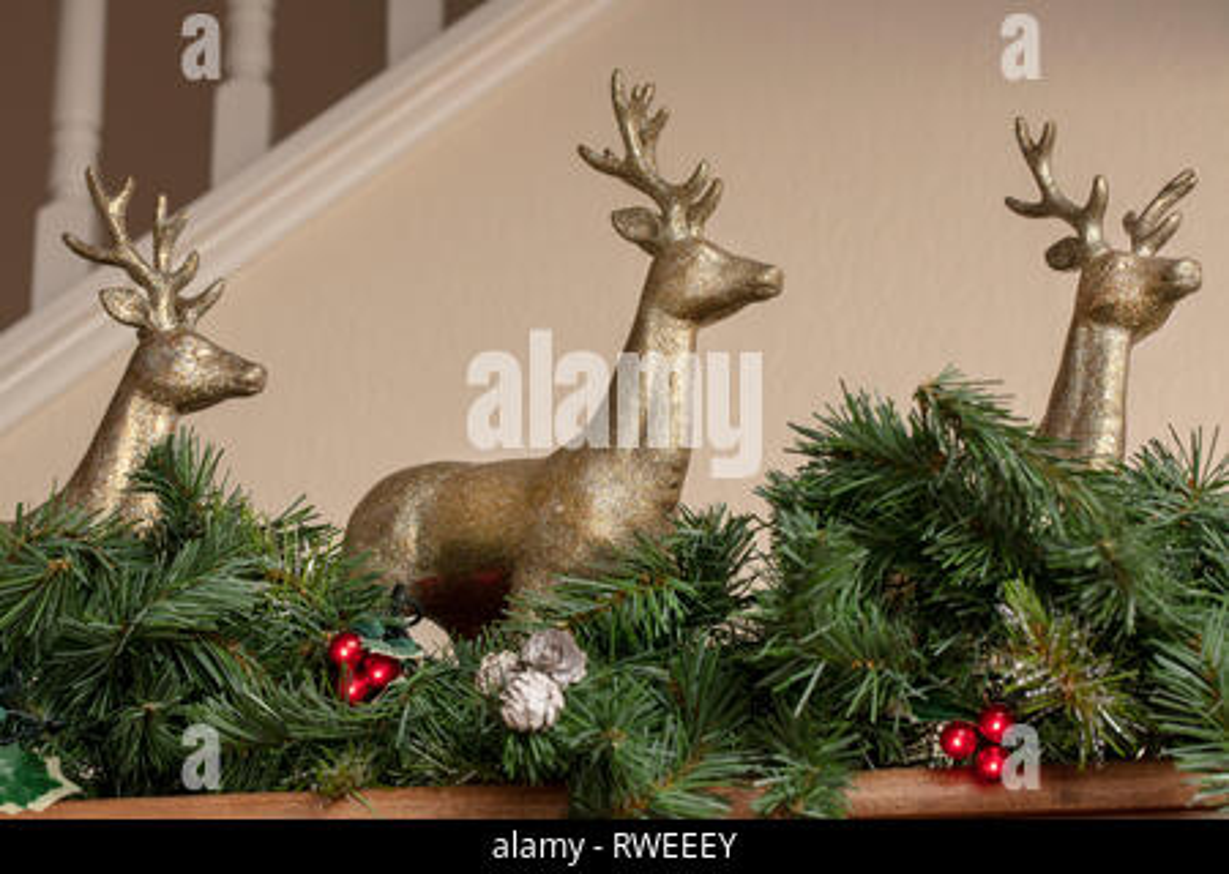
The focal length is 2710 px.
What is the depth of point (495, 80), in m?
1.698
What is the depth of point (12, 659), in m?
1.068
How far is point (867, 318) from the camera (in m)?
1.607
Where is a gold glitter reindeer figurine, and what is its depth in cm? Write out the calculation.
Location: (594, 476)
Edges: (441, 624), (719, 181)
Apparent span = √((719 - 441)² + (624 - 181)²) = 523 px
True span ≈ 23.0 cm
Depth = focal length × true span / apparent span = 2710 × 23.0 / 523 = 119.2 cm
